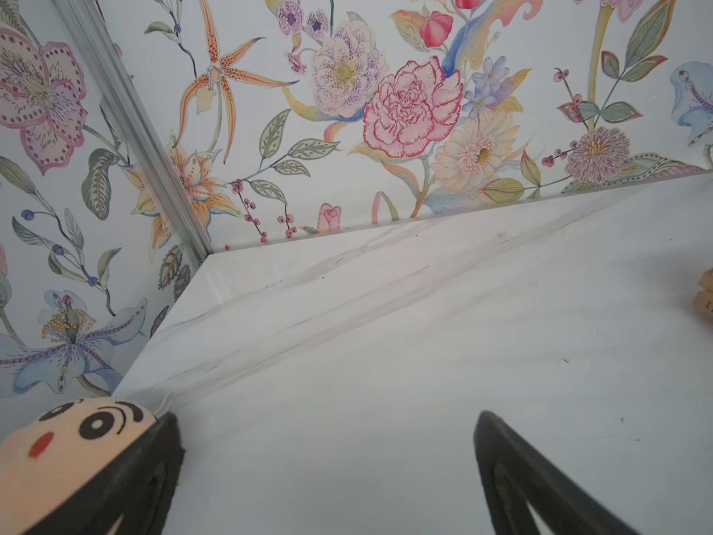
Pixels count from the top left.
Operator: Is the gap between the camera and the marble worktop at (367, 333) smaller than 50 centimetres?
Options: Yes | No
Robot: Yes
Operator: Is the gap between the camera and pixel (391, 43) smaller than 80 centimetres?
Options: No | Yes
Robot: Yes
Operator: Is the gap between the camera and the plush doll at (62, 449) smaller than 48 centimetres?
Options: No | Yes
Robot: Yes
Operator: Is the gap between the camera and the metal corner post at (131, 121) smaller than 30 centimetres?
Options: No | Yes
Robot: No
Operator: Is the gap between the camera and pixel (442, 344) smaller than 70 centimetres?
Options: Yes | No
Robot: Yes
Operator: Is the gap between the camera and pixel (364, 32) smaller than 80 centimetres?
Options: No | Yes
Robot: Yes
Operator: Please determine how far apart pixel (364, 32) and the marble worktop at (367, 333) are.
Options: 3.8 centimetres | 18.2 centimetres | 39.7 centimetres | 8.3 centimetres
Robot: 39.7 centimetres
